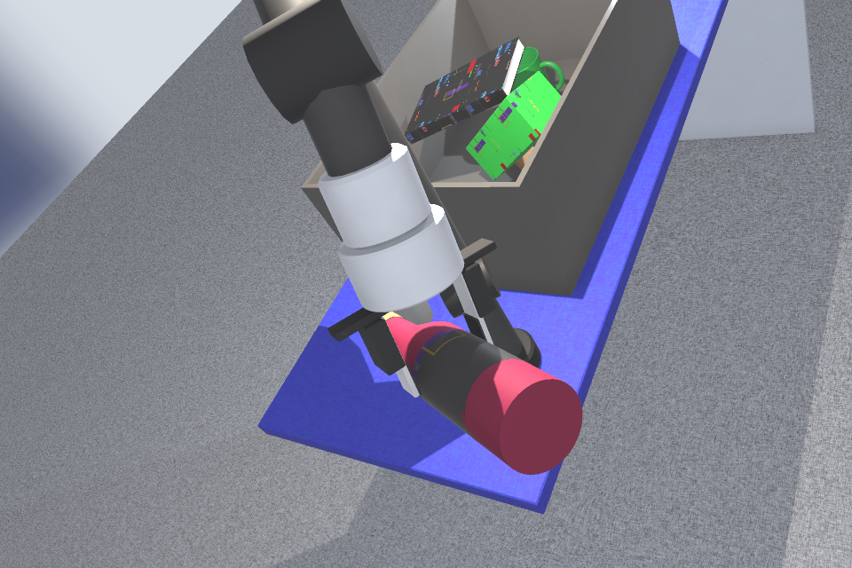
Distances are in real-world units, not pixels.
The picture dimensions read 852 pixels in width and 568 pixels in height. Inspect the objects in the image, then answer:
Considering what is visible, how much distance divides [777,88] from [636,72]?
1.319m

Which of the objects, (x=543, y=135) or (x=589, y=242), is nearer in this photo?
(x=543, y=135)

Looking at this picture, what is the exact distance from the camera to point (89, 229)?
14.214ft

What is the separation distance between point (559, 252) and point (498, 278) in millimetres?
124

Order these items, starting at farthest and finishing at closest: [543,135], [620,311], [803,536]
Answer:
[620,311]
[803,536]
[543,135]

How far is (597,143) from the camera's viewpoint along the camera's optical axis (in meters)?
1.035

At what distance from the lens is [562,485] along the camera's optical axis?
1839mm

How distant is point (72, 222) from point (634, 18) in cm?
432.9

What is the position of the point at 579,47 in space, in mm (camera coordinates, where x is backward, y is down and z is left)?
(-1378, -471, -306)

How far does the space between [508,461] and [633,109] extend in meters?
0.875

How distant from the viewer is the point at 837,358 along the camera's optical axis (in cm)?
173.3

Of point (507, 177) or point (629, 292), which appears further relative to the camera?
point (629, 292)

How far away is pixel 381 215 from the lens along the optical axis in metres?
0.430

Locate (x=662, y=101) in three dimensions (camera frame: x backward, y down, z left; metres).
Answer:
(-1.198, -0.316, -0.409)

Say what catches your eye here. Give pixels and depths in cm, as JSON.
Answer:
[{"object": "bottle", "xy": [491, 394], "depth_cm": 41.3}]

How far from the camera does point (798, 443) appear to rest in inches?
64.72

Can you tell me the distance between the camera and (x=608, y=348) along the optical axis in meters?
2.054

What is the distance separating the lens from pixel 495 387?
1.358 feet
